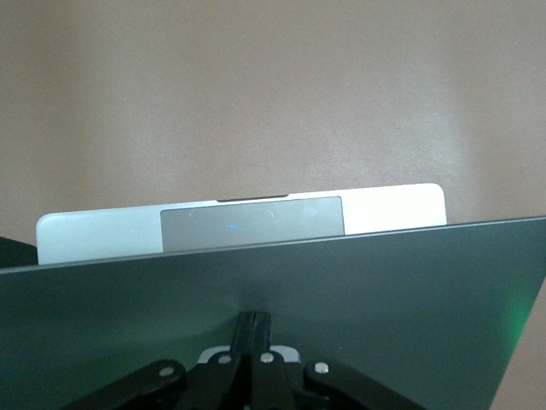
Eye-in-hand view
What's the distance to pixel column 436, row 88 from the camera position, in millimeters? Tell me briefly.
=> Its depth is about 272 mm.
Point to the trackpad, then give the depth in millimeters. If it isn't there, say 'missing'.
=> column 251, row 225, 245 mm
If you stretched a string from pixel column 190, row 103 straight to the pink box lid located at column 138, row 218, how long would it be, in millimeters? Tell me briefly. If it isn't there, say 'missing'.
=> missing
